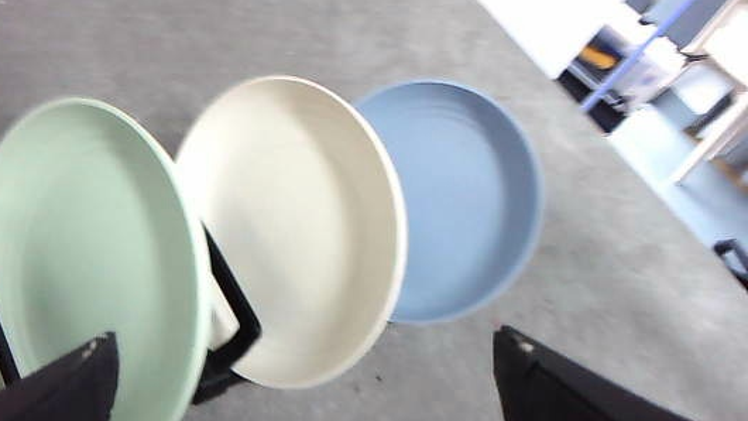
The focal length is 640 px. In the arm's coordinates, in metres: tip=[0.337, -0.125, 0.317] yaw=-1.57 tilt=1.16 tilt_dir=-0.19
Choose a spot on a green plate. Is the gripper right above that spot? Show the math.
Green plate: pixel (76, 277)
Where the gripper would land: below the image
Gap right in the image ≈ -0.055 m
Gap up in the image ≈ 0.158 m
Image right, in the arm's axes = (cos(yaw), sin(yaw)) = (cos(-1.57), sin(-1.57)) = (0.001, -1.000)
Image up, in the arm's axes = (-sin(yaw), cos(yaw)) = (1.000, 0.001)
Move = gap right × image right + gap up × image up = -0.055 × (0.001, -1.000) + 0.158 × (1.000, 0.001) = (0.158, 0.055) m
New position = tip + move = (0.337, -0.125) + (0.158, 0.055) = (0.495, -0.070) m
Distance to move = √(0.158² + 0.055²) = 0.167 m
Lined up (within 0.02 m)? 0.167 ≥ 0.02, so no
